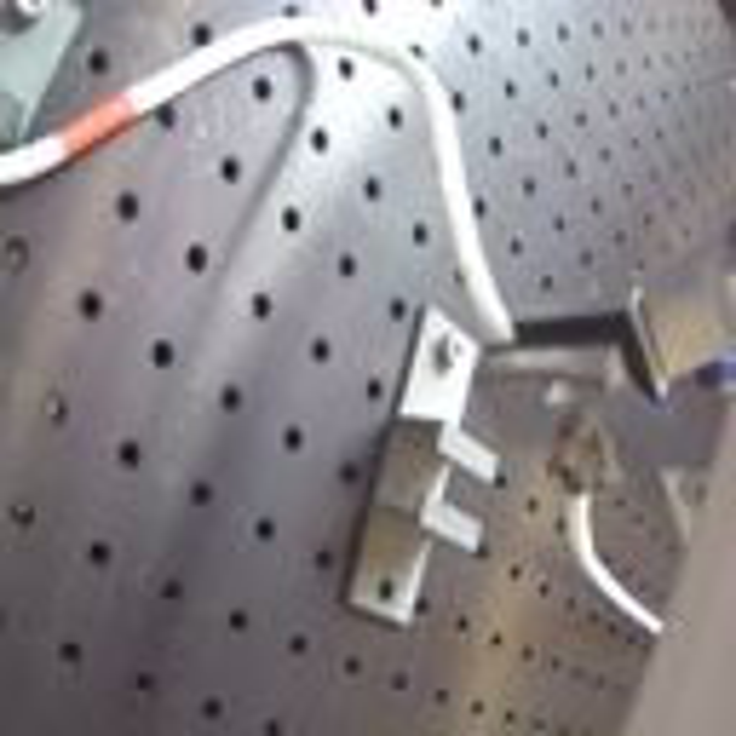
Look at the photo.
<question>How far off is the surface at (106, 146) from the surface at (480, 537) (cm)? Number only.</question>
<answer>18.3</answer>
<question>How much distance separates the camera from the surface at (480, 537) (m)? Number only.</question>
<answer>0.249</answer>
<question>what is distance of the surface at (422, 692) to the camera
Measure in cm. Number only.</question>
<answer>23.3</answer>
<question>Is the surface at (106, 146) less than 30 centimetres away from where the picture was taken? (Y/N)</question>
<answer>Y.</answer>
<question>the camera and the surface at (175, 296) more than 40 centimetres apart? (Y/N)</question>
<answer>N.</answer>
